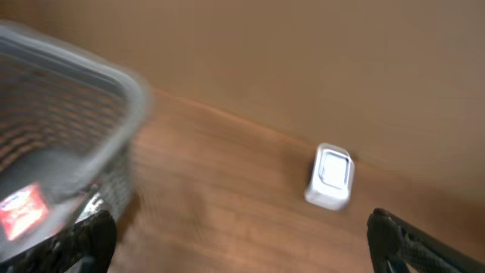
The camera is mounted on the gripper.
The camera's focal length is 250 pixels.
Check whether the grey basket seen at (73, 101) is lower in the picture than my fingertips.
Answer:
no
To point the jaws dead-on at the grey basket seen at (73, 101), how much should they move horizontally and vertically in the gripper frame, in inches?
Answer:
left: 11, then down: 2
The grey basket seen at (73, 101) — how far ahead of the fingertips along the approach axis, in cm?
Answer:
31
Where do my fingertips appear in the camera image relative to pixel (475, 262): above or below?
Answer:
above
